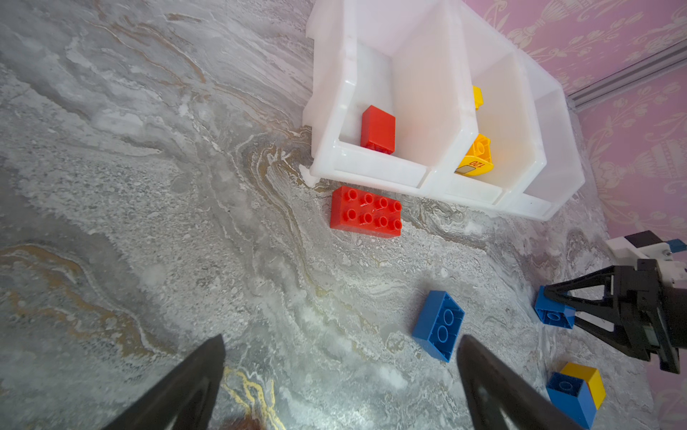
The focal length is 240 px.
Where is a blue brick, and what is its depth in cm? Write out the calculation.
Position in the image: (440, 321)
Opposite edges: (419, 316), (458, 332)
Size in pixels = sqrt((458 - 419)**2 + (332 - 316)**2) = 42 px
Physical size ~ 3.9 cm
Depth = focal length * physical size / size in pixels = 240 * 3.9 / 42 = 22.3 cm
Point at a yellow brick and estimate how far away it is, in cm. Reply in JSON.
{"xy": [576, 371], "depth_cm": 33.1}
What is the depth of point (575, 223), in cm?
47.1
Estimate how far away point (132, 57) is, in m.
0.163
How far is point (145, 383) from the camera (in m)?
0.134
